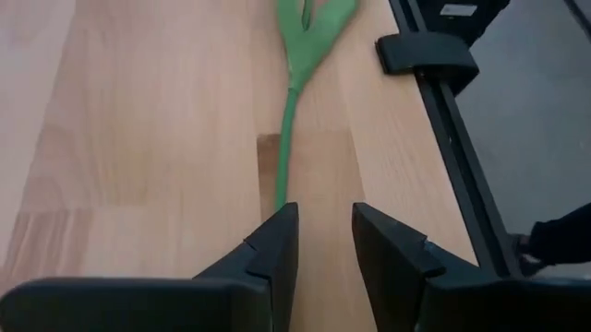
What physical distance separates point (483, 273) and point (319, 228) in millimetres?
73

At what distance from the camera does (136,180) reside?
128 millimetres

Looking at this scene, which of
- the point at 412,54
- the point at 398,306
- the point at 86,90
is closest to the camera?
the point at 398,306

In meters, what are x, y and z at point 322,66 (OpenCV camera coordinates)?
(0.014, -0.057, 0.168)

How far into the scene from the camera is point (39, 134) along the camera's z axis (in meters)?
0.132

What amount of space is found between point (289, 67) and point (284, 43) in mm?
21

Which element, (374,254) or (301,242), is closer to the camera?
(374,254)

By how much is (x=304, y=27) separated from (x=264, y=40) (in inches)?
0.96

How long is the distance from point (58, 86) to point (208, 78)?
71 millimetres

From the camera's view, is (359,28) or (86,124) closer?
(86,124)

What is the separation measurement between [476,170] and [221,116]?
0.424 ft

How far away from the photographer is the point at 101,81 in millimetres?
148

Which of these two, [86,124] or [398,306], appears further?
[86,124]

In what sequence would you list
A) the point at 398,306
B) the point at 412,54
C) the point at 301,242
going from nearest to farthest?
the point at 398,306 < the point at 301,242 < the point at 412,54

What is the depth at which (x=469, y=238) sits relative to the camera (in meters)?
0.132

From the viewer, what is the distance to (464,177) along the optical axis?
146 millimetres

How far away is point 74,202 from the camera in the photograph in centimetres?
12.1

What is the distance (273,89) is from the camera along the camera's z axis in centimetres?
15.7

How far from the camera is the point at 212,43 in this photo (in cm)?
16.7

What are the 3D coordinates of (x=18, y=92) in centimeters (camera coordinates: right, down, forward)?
(-13.3, -3.6, 14.1)

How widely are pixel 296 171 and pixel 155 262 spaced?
0.224ft

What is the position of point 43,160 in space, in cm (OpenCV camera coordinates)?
(-11.0, -0.3, 12.7)

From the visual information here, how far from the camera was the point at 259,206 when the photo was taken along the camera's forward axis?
0.128 m
